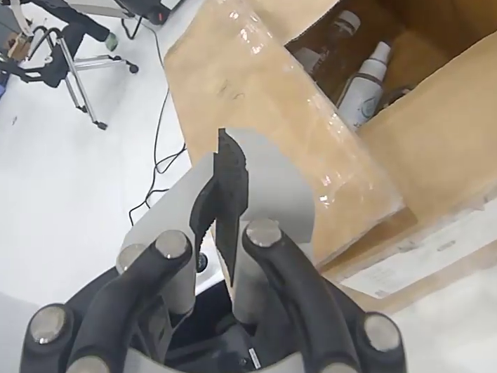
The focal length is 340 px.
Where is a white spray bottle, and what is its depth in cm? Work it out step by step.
Position in the image: (370, 79)
Opposite edges: (352, 77), (382, 92)
Apparent size = sqrt((382 - 352)^2 + (92 - 77)^2) = 34 px
Real size: about 3.4 cm
Distance = focal length * real size / apparent size = 340 * 3.4 / 34 = 34.0 cm
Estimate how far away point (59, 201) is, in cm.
231.4
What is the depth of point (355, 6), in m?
0.37
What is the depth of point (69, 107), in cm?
288.9
